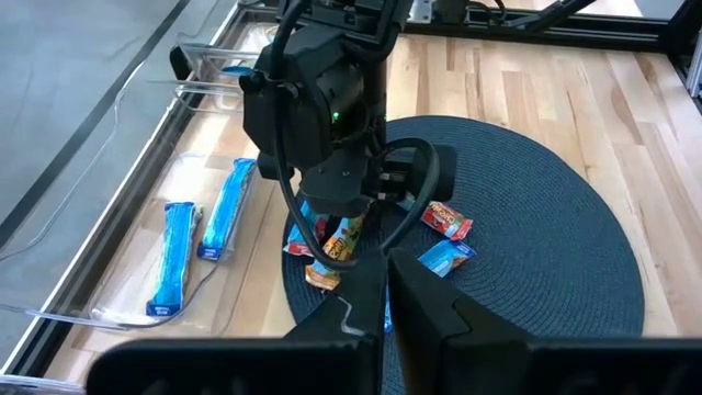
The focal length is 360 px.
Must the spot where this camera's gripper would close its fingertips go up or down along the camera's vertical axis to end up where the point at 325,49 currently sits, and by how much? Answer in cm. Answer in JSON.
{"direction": "up", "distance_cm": 11.1}

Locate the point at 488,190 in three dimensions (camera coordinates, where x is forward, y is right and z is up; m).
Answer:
(0.427, 0.162, 0.013)

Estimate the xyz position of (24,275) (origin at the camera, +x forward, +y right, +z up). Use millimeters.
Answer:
(361, -338, -77)

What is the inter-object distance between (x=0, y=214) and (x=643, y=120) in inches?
82.68

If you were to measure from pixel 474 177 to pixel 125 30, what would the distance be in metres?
2.593

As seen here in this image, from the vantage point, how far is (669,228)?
39.9 cm

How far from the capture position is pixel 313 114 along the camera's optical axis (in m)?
0.212

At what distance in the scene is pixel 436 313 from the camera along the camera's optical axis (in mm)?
66

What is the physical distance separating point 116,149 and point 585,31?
74.3 cm

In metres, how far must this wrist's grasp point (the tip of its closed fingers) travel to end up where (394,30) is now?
0.180

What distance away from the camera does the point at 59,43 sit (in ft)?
6.965

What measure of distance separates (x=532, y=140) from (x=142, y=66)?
87.00 inches

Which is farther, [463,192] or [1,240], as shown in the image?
[1,240]

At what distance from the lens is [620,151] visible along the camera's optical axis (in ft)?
1.522

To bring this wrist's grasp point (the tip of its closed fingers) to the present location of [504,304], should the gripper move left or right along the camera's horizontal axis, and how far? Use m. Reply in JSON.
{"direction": "right", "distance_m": 0.138}

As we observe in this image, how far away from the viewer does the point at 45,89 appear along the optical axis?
6.202ft

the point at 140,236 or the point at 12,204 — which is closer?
the point at 140,236

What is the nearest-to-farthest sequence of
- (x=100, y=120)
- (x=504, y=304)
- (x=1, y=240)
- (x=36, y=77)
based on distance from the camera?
(x=504, y=304) → (x=1, y=240) → (x=100, y=120) → (x=36, y=77)

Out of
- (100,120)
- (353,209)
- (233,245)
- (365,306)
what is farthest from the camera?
(100,120)

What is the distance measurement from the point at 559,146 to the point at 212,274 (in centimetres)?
45.8

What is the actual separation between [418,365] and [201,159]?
1.472 feet

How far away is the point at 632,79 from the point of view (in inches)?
21.50

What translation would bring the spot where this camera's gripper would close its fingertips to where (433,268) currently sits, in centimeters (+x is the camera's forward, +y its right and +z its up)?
(24.1, 6.8, -4.7)

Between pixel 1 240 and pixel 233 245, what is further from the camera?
pixel 1 240

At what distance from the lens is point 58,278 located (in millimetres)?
357

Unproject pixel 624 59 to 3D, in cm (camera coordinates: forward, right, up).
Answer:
(57.2, 44.1, 23.0)

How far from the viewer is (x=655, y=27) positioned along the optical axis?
59.2cm
